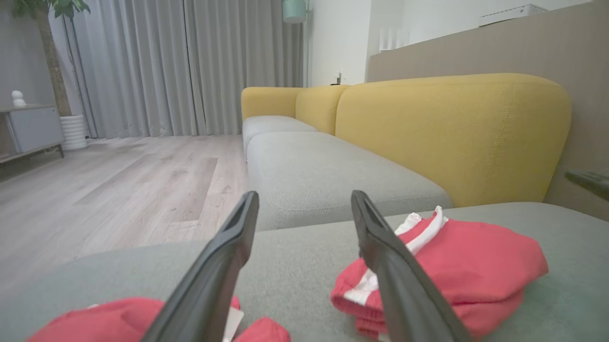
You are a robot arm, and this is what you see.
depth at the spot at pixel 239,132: 3.5 meters
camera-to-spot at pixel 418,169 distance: 0.9 meters
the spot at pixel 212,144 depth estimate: 2.8 meters
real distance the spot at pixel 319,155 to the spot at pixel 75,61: 3.7 meters
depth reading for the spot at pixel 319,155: 0.9 meters
